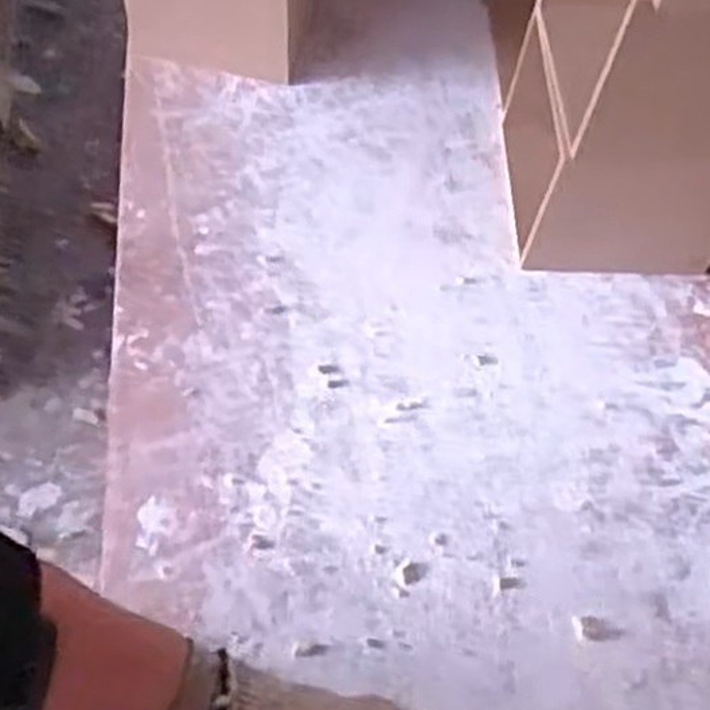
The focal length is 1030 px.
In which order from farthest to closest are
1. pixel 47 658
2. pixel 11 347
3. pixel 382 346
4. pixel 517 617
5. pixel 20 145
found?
pixel 20 145, pixel 11 347, pixel 382 346, pixel 517 617, pixel 47 658

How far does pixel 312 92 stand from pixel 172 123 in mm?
98

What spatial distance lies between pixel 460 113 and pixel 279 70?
124 mm

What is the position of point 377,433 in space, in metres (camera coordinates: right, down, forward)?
(0.010, 0.039, 0.563)

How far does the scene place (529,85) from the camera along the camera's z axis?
658 millimetres

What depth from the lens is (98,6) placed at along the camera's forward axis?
1706 millimetres

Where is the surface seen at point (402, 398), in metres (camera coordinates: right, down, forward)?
(0.025, 0.021, 0.573)

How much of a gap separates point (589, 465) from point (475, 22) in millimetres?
308

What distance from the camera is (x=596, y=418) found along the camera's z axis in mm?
576

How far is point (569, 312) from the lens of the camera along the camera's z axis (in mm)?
609

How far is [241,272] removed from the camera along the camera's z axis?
1.996 ft

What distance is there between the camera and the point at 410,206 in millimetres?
633

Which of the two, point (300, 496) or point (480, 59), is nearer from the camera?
point (300, 496)

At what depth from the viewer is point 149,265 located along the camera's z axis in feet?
1.973

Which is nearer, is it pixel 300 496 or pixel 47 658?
pixel 47 658

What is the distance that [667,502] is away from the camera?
1.847 ft

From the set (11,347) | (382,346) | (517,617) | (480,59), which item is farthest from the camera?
(11,347)

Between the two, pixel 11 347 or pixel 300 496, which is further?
pixel 11 347

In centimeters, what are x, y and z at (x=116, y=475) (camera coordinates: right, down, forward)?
(-12.7, 6.1, 54.9)

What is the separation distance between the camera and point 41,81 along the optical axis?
5.427 feet

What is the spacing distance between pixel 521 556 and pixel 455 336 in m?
0.122

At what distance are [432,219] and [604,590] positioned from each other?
0.228 m

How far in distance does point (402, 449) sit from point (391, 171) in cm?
18.4
